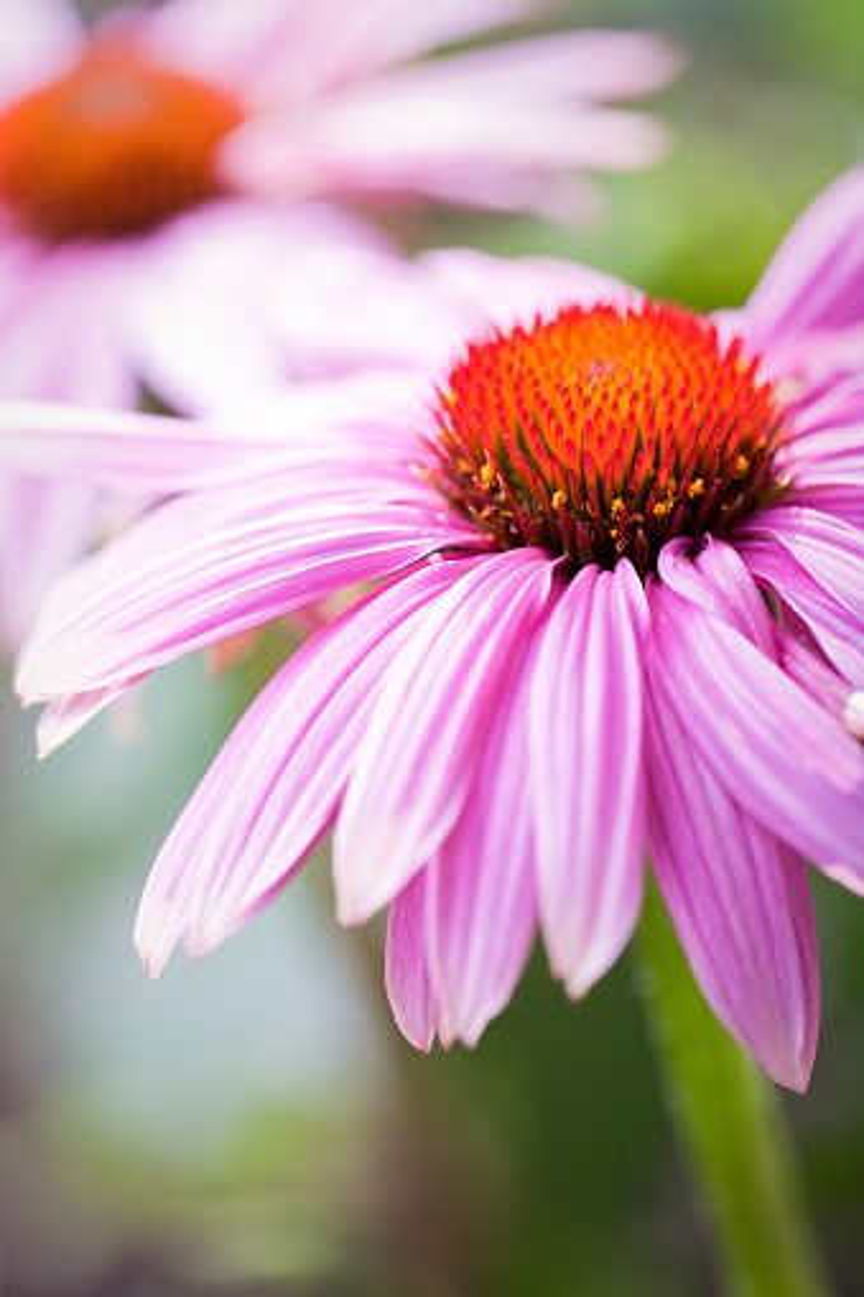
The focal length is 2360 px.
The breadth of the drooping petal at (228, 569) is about 1.2cm.
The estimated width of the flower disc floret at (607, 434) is 3.0cm.
